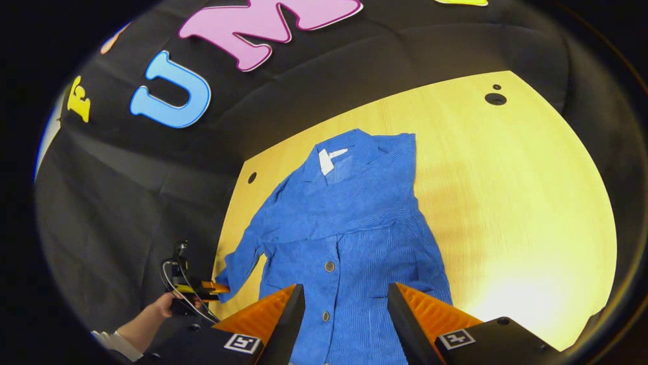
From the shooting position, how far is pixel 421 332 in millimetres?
65

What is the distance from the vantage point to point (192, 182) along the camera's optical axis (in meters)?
0.912

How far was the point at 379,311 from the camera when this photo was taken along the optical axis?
246mm

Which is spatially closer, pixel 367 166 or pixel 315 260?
pixel 315 260

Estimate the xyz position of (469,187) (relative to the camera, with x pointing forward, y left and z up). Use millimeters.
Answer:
(279, -239, -2)

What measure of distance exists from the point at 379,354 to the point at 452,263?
197 millimetres

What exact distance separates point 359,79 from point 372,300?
57.0 cm

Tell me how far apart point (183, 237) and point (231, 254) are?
1.775 ft

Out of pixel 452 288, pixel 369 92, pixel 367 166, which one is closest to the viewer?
pixel 452 288

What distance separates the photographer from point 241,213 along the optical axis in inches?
27.76

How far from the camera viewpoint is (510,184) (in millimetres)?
230

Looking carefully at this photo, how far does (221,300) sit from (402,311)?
68.3 centimetres

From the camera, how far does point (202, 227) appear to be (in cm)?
96.9

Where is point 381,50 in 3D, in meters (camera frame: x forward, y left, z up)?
(0.382, -0.125, 0.364)

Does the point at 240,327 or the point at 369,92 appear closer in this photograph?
the point at 240,327

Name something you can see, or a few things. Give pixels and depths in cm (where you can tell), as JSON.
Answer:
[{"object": "yellow wooden table", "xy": [518, 210]}, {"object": "blue jacket", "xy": [349, 249], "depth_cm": 34.7}]

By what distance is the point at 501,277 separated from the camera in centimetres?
17.0

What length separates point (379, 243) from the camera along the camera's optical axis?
1.047 ft
